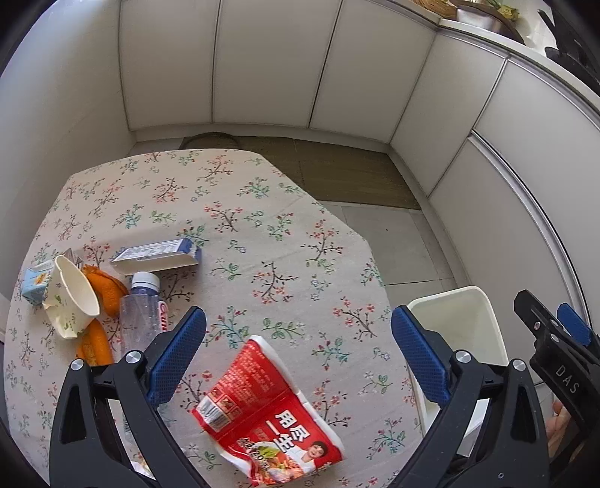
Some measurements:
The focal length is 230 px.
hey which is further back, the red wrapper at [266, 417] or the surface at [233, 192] the surface at [233, 192]
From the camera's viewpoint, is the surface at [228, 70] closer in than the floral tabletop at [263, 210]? no
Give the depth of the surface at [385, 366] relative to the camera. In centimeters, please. 22.6 centimeters
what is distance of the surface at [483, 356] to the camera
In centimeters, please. 28.8 centimeters
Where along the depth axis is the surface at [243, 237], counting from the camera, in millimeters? 294 millimeters
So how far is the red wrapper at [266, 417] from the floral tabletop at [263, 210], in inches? 10.3 inches
